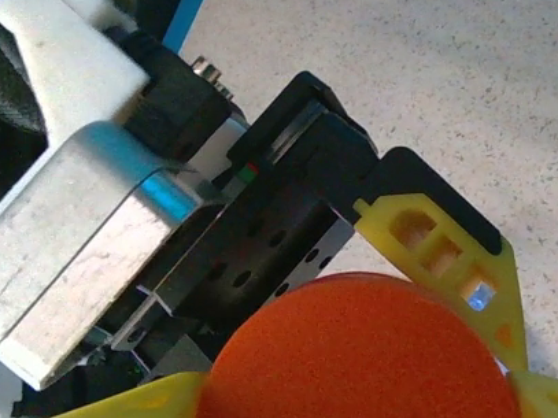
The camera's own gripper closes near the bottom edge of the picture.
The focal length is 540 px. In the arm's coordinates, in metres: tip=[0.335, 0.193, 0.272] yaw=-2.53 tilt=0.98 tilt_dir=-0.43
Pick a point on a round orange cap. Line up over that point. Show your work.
Round orange cap: at (358, 409)
Going straight down, the gripper lands at: (356, 400)
Gap right in the picture ≈ 0.010 m
Gap up in the picture ≈ -0.001 m
Picture right, in the arm's axes = (cos(yaw), sin(yaw)) = (cos(-2.53), sin(-2.53)) = (-0.819, -0.574)
Picture up, in the arm's axes = (-sin(yaw), cos(yaw)) = (0.574, -0.819)
Move = gap right · picture right + gap up · picture up = 0.010 · (-0.819, -0.574) + (-0.001) · (0.574, -0.819) = (-0.009, -0.005) m
Target = tip + move = (0.335, 0.193) + (-0.009, -0.005) = (0.326, 0.188) m
Distance to move = √((-0.009)² + (-0.005)²) = 0.010 m
Already lined up (within 0.02 m)? 0.010 < 0.02, so yes
